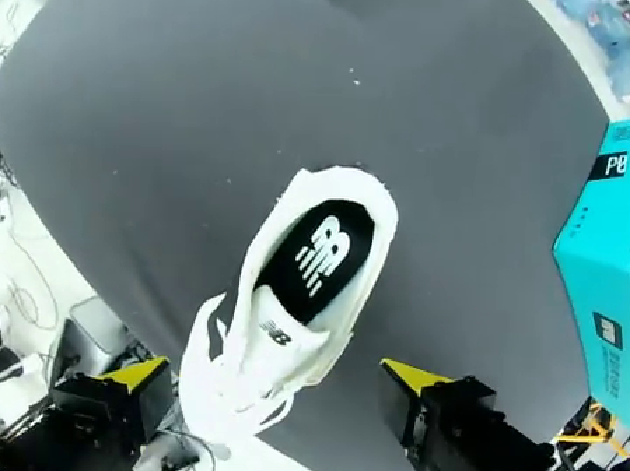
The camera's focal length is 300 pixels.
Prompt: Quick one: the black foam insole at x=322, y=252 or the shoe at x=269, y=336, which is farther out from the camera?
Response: the black foam insole

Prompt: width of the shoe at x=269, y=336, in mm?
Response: 84 mm

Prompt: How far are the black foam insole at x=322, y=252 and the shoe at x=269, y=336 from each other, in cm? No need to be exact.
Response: 8 cm

